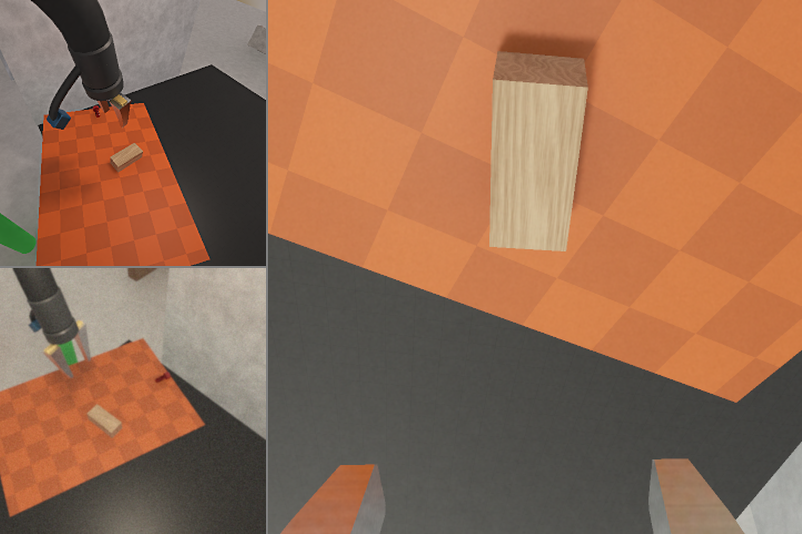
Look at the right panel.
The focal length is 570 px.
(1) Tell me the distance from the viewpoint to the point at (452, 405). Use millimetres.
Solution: 491 millimetres
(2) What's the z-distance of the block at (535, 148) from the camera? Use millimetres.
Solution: 288 millimetres
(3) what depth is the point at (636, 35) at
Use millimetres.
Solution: 285 millimetres
